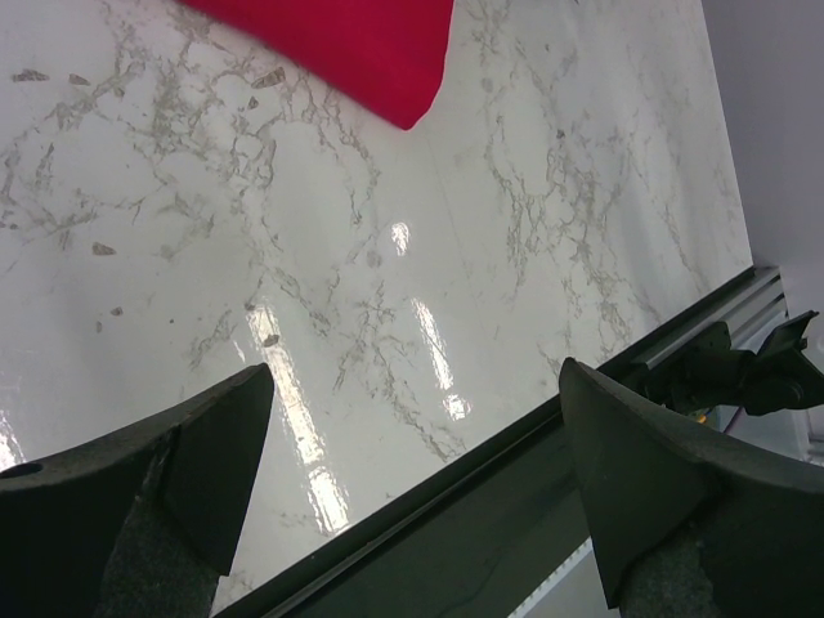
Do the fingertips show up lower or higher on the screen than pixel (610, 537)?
Higher.
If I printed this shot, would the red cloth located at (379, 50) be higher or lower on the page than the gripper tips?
Higher.
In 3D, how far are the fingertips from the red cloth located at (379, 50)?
Roughly 27.7 cm.
